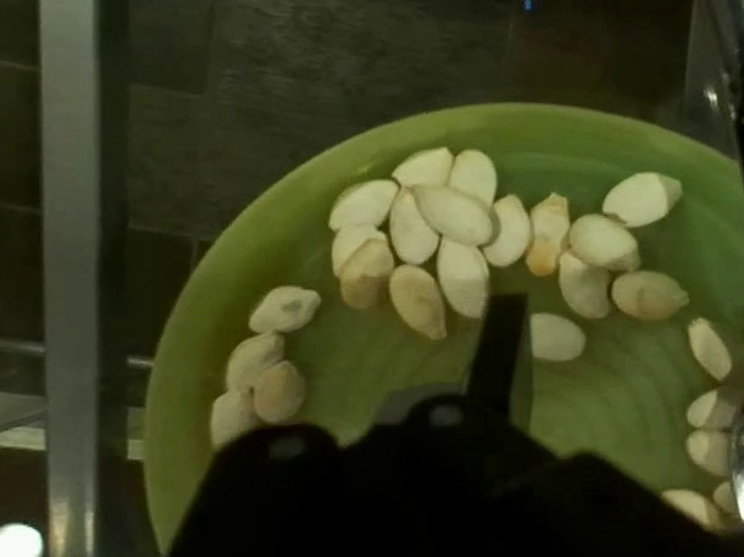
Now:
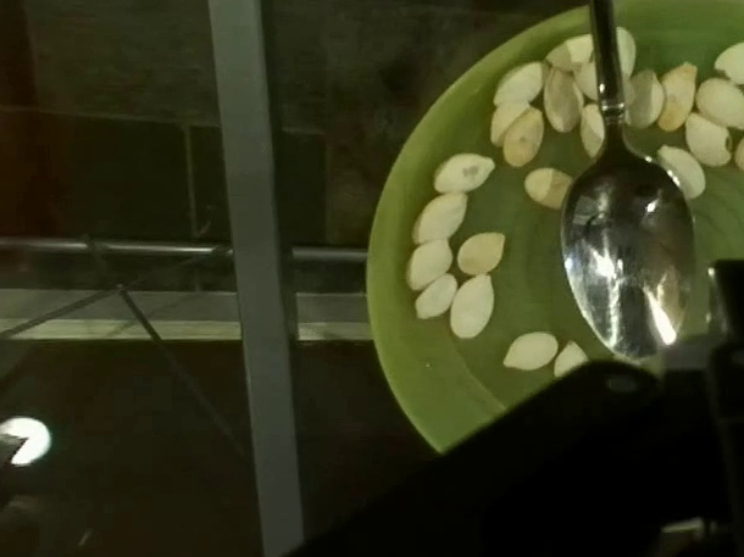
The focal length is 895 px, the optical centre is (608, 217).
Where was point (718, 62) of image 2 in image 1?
[608, 199]
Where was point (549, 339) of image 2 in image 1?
hidden
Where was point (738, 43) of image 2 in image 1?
[631, 176]
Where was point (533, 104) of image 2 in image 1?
[379, 229]
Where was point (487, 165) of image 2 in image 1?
[312, 300]
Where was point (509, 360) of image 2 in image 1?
hidden
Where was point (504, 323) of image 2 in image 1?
hidden
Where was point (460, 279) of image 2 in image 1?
hidden
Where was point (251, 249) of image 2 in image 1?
[58, 379]
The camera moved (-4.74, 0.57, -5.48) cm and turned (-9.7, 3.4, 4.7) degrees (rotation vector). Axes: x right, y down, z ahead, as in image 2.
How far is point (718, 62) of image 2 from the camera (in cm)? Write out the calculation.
Same point in image 1: (608, 199)
Lens distortion: small
Corrected for the turn = (608, 199) rotated by (9.7, -3.4, -4.7) degrees = (546, 48)
Disparity in x = 546 - 718 = -172 px
Pixels from centre = 546 - 608 = -62 px
Depth = (focal length · move right - pixels from centre · move ahead) / disparity = (895 · (-4.74) - (-62) · (-5.48)) / (-172) = (-4242.3 - 339.76) / (-172) = -4582.06 / (-172) = 26.6 cm
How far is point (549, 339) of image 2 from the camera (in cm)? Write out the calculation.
Same point in image 1: hidden, so can't triangulate
Depth by eye ≈ 29.9 cm
